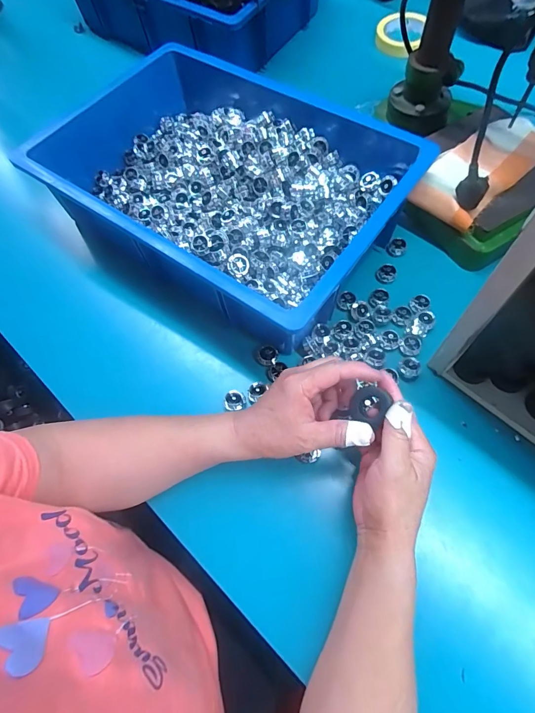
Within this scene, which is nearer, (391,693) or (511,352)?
(391,693)

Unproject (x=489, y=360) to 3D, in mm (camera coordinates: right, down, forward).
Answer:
(240, 5, 411)

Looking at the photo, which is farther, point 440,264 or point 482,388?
point 440,264

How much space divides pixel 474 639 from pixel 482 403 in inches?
8.78

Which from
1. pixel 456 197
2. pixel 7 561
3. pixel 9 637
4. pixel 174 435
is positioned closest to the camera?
pixel 9 637

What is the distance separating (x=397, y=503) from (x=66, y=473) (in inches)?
11.60

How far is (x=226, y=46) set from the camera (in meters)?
0.656

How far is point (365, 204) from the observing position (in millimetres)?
494

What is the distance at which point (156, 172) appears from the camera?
22.06 inches

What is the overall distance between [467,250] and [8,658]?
22.53 inches

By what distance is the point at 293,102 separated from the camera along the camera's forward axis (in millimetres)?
528

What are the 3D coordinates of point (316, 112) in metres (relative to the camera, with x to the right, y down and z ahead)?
(0.065, -0.325, 0.506)

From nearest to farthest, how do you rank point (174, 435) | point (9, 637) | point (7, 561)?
point (9, 637) → point (7, 561) → point (174, 435)

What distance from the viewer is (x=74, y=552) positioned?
11.14 inches

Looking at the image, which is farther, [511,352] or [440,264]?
[440,264]

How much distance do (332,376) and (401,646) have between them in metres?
0.209

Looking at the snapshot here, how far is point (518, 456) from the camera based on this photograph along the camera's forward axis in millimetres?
403

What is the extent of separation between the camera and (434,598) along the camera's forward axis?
359mm

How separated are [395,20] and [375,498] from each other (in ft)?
2.843

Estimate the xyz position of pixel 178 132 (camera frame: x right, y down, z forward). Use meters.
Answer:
(-0.133, -0.334, 0.566)

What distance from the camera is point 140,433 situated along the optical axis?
37.4 cm

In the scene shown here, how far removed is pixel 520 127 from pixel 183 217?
1.543 ft

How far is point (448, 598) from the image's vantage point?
35.9cm
